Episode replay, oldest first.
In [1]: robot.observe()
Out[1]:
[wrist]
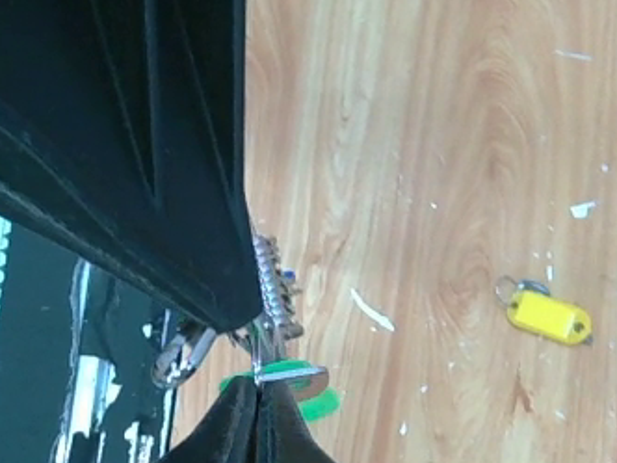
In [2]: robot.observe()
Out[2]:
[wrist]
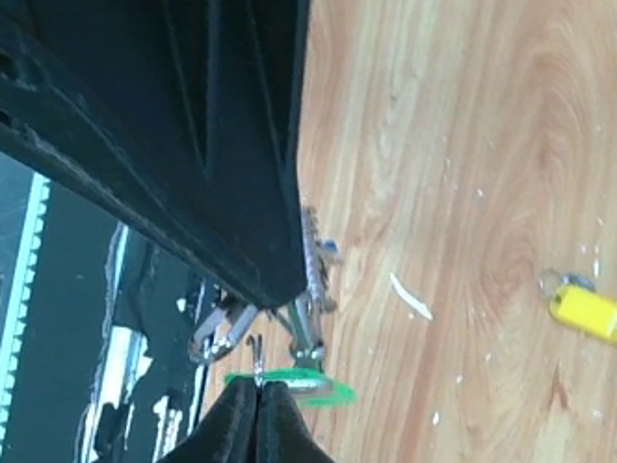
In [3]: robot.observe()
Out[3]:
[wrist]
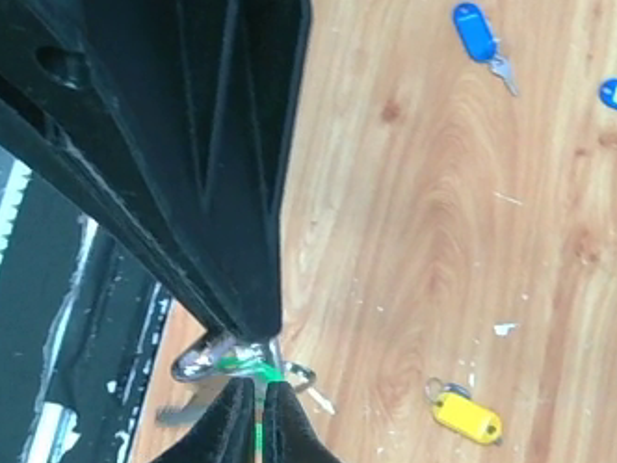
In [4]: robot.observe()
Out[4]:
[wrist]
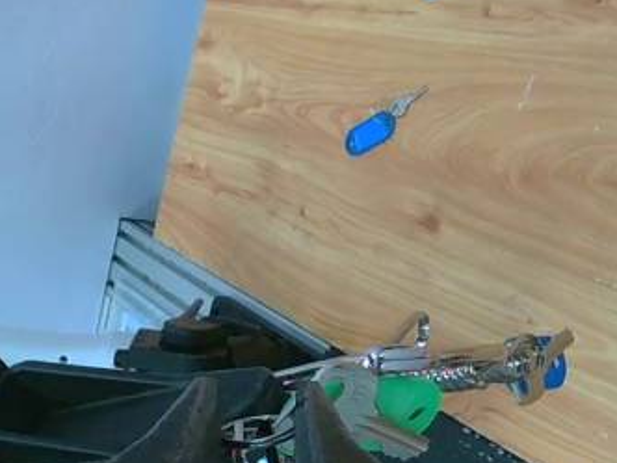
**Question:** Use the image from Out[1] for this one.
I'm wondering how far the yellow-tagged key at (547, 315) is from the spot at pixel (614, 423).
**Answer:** Around 0.074 metres.

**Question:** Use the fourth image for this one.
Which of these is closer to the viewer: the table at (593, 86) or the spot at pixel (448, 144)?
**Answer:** Should be the table at (593, 86).

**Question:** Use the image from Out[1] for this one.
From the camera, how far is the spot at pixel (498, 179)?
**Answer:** The spot at pixel (498, 179) sits about 0.440 metres away.

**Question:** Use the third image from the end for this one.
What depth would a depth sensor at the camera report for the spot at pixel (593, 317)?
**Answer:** Close to 0.406 metres.

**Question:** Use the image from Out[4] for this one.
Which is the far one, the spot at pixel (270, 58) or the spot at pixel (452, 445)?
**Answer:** Probably the spot at pixel (270, 58).

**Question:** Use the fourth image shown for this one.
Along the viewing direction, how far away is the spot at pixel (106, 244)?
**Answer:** 0.816 metres from the camera.

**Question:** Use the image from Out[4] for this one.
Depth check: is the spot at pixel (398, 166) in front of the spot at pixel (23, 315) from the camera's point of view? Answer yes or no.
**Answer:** Yes

